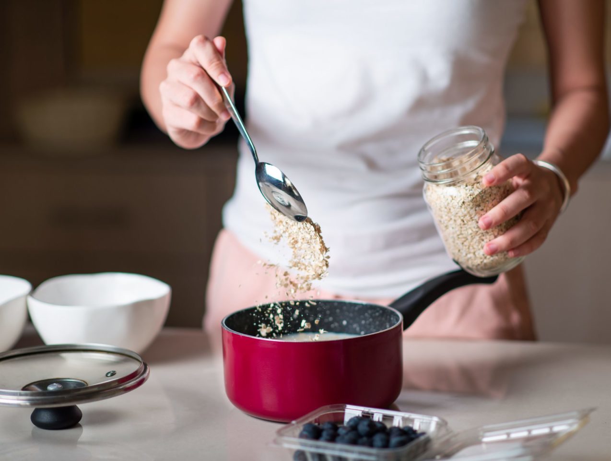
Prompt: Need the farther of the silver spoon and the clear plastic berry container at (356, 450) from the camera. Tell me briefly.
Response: The silver spoon is further away.

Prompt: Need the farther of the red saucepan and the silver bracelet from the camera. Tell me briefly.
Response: The silver bracelet is further away.

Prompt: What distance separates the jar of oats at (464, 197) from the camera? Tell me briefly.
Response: Roughly 1036 mm from the viewpoint.

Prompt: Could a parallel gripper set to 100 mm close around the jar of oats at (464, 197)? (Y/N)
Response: Y.

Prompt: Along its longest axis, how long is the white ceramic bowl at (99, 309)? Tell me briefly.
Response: close to 135 mm

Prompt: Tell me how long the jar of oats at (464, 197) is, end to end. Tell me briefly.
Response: Around 138 mm long.

